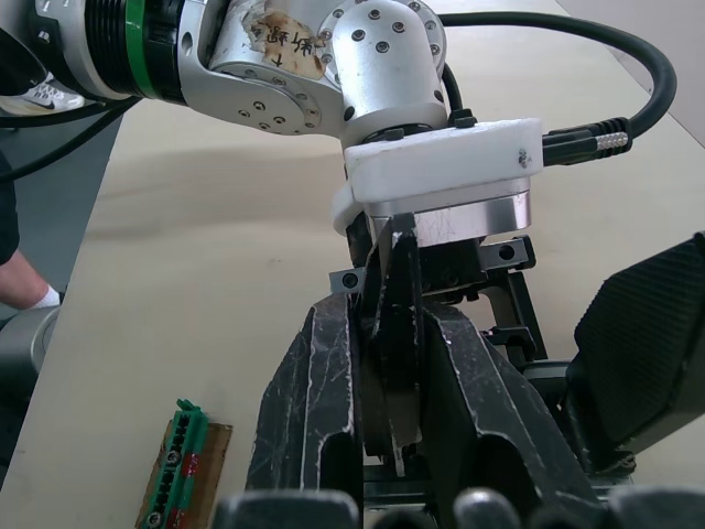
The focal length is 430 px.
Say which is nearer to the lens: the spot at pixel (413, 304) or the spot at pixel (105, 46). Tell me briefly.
The spot at pixel (413, 304), I think.
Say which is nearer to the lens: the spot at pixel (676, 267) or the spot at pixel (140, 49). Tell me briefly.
The spot at pixel (676, 267), I think.
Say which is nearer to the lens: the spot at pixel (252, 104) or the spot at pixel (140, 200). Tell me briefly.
The spot at pixel (252, 104), I think.
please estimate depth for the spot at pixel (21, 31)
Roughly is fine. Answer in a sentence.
The depth is 185 mm.
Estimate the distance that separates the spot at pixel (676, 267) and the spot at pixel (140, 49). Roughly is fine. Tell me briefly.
Just about 207 mm.
